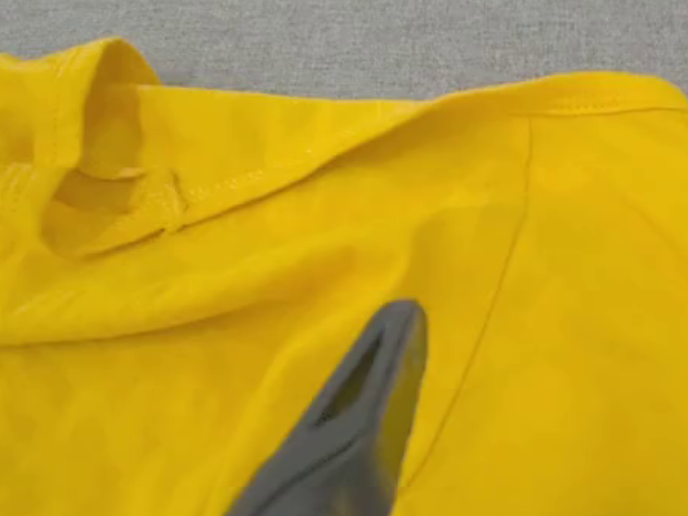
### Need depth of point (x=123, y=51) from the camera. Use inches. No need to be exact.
10in

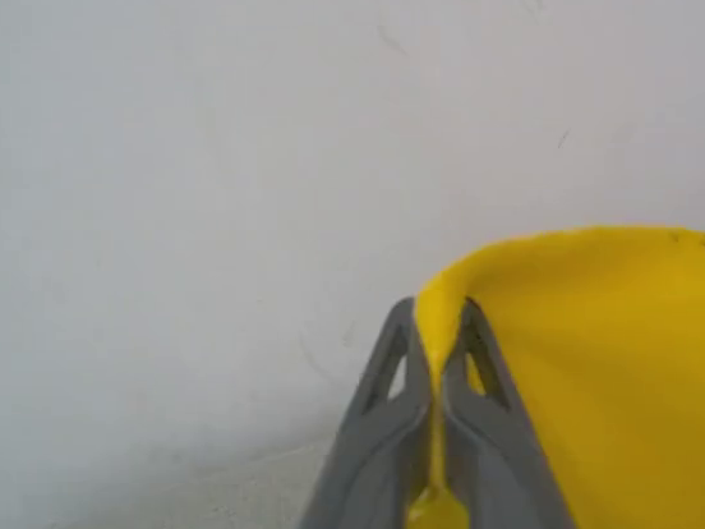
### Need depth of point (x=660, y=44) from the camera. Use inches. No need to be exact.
17in

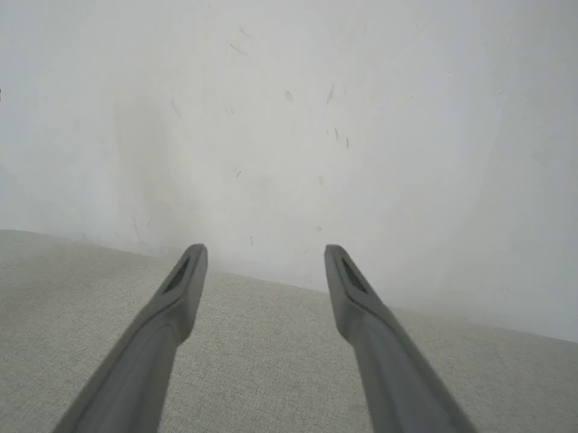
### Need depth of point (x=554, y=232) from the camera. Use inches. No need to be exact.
17in

